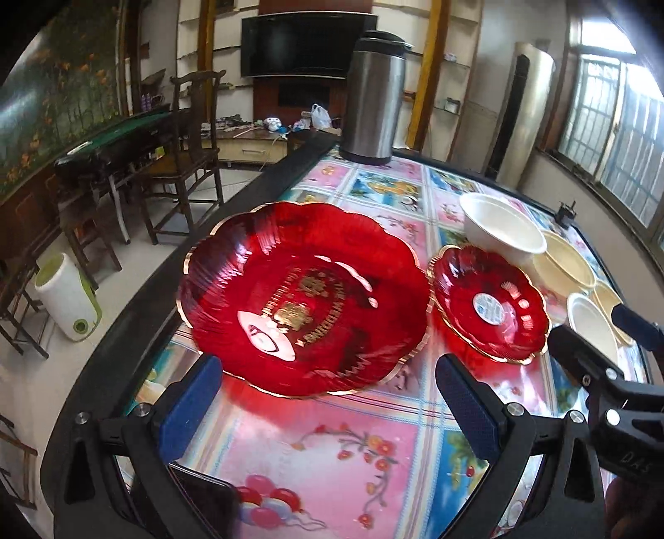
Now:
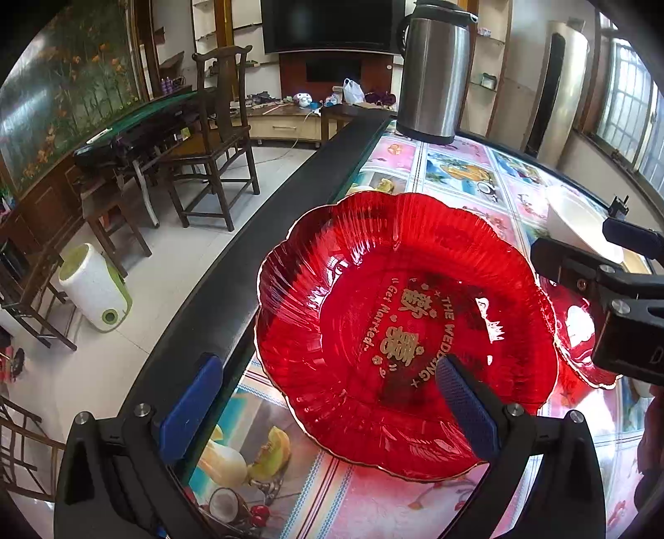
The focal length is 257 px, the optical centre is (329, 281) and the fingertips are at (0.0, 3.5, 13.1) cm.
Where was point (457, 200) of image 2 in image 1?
[374, 210]
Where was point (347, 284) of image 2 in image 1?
[256, 271]
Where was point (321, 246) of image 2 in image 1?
[237, 243]
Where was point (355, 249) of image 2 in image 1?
[265, 245]
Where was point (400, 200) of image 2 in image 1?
[307, 209]
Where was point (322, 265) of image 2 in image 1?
[235, 256]
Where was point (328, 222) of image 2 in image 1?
[245, 225]
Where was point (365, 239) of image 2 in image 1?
[275, 239]
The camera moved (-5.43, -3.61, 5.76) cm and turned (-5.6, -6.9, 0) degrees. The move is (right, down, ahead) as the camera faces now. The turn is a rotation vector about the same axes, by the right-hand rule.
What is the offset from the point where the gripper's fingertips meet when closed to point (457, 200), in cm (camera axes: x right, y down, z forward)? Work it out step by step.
In image 1: (374, 210)
Lens distortion: too large to triangulate
Estimated depth ≈ 28.4 cm
Right of the camera ≈ 16.3 cm
Down from the camera ≈ -10.3 cm
Offset = (right, down, depth) - fingertips = (16.3, -10.3, 28.4) - (0.0, 3.5, 13.1) = (16.3, -13.8, 15.3) cm
Is that point where the fingertips would close? no
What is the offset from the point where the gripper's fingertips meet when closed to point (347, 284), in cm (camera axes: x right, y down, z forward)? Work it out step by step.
In image 1: (256, 271)
Lens distortion: small
Corrected for the turn = (256, 271) rotated by (5.6, 6.9, 0) degrees = (288, 246)
Disparity in x = 288 - 347 = -59 px
Pixels from centre = 288 - 329 = -41 px
Depth = (focal length · move right - pixels from centre · move ahead) / disparity = (257 · (-5.43) - (-41) · 5.76) / (-59) = (-1395.51 - (-236.16)) / (-59) = -1159.35 / (-59) = 19.6 cm
Right of the camera = (x - centre x) · depth / focal length = (347 - 329) · 19.6 / 257 = 1.4 cm
Down from the camera = (y - centre y) · depth / focal length = (284 - 281) · 19.6 / 257 = 0.2 cm
Offset = (right, down, depth) - fingertips = (1.4, 0.2, 19.6) - (0.0, 3.5, 13.1) = (1.4, -3.3, 6.5) cm
Is that point where the fingertips would close? no
